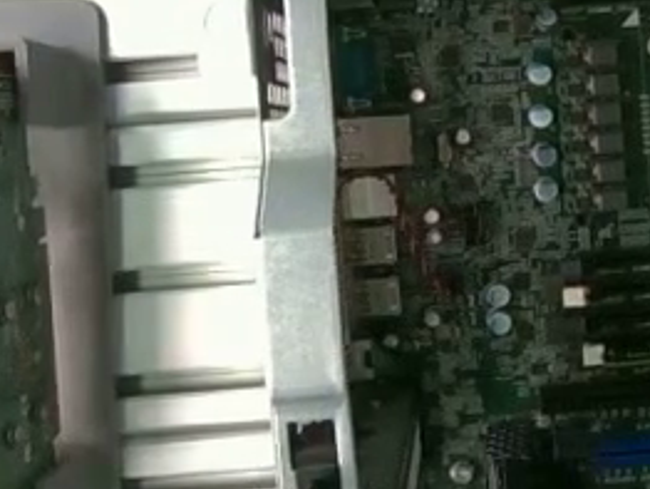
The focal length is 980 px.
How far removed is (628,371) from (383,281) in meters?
0.095

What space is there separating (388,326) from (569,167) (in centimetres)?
8.5

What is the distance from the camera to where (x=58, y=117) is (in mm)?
365

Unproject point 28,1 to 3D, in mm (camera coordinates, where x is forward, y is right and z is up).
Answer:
(378, -109, 91)

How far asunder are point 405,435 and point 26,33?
206mm

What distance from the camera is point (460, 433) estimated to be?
0.359 meters

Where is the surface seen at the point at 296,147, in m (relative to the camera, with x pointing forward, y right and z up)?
(0.220, -0.006, 0.022)

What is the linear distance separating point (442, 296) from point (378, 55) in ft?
0.292

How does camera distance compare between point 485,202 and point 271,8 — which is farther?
point 485,202

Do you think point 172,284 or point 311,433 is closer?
point 311,433

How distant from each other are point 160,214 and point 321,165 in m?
0.179

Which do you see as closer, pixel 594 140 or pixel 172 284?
pixel 594 140

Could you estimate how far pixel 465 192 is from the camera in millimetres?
348

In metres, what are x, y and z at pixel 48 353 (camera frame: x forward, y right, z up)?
(0.370, -0.096, -0.038)

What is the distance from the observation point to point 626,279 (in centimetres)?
33.9

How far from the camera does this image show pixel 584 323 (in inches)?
13.29

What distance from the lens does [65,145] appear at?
38.4 centimetres

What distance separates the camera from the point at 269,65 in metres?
0.219

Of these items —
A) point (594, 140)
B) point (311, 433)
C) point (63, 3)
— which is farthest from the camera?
point (63, 3)

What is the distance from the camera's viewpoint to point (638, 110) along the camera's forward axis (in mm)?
335

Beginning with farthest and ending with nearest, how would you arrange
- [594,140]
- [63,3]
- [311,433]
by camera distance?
[63,3], [594,140], [311,433]

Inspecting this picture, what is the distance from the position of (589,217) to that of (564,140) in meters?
0.029

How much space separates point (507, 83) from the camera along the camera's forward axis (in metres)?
0.342
